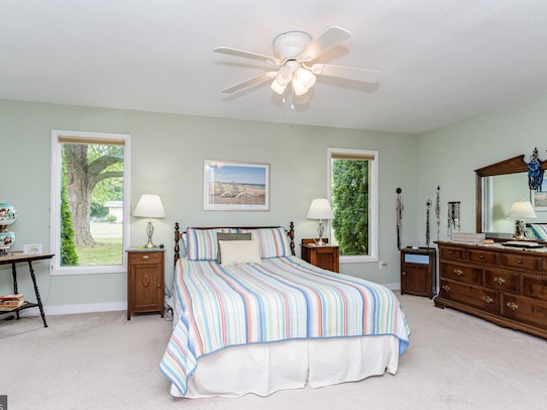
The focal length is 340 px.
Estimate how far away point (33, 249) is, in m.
4.098
